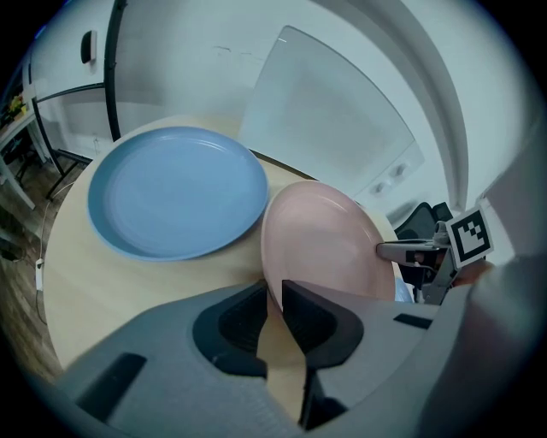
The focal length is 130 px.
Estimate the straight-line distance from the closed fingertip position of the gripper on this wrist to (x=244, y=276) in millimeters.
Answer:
53

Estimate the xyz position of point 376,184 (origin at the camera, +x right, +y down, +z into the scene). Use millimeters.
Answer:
(290, -91, 299)

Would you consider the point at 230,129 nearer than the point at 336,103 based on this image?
No

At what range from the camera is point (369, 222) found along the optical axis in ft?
0.666

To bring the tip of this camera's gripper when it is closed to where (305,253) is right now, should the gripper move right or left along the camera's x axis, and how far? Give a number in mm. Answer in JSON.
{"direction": "right", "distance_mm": 36}

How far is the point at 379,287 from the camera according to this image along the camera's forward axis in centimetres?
15.8

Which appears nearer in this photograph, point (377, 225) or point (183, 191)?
point (183, 191)

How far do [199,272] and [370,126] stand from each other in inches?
14.59

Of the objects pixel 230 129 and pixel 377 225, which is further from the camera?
pixel 377 225

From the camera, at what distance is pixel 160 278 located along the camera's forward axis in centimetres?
9.9

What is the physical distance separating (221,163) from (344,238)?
0.810 feet

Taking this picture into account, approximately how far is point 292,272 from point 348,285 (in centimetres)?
9.6

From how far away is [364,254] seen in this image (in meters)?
0.197

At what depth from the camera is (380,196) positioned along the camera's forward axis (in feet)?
1.080

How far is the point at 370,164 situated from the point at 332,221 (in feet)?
0.647

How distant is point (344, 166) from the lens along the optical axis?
10.66 inches

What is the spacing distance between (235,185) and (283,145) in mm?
136

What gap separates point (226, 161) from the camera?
8.24 inches

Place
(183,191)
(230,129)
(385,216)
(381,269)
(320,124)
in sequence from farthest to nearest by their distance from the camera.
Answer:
1. (385,216)
2. (230,129)
3. (320,124)
4. (381,269)
5. (183,191)

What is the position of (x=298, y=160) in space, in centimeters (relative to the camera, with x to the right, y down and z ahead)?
(5.7, -12.5, 26.8)

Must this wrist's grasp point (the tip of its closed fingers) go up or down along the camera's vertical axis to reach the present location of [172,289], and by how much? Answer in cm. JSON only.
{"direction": "down", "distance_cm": 2.0}

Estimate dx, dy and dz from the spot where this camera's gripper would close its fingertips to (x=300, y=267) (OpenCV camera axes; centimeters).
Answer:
(2.6, 1.0, 4.3)

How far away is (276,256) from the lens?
14.7 centimetres

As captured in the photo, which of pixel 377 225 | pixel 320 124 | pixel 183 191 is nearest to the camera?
pixel 183 191

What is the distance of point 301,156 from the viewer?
0.261 metres

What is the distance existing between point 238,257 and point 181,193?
112mm

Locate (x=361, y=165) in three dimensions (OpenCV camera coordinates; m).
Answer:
(0.212, -0.124, 0.263)
